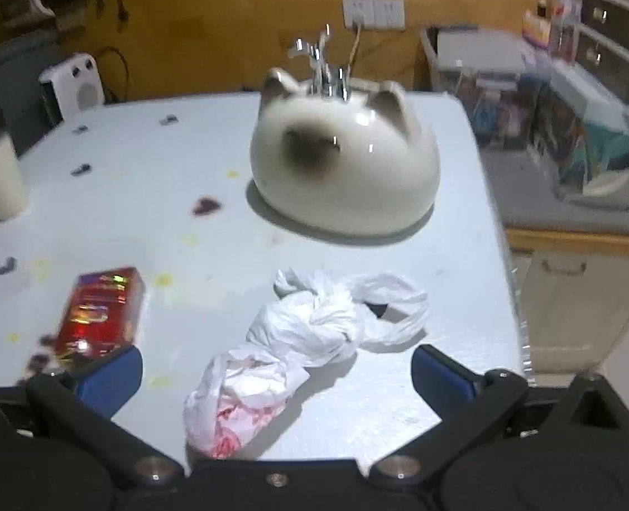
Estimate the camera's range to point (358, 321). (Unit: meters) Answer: 0.249 m
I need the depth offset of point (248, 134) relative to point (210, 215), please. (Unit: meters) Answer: 0.129 m
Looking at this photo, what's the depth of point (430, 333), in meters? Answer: 0.271 m
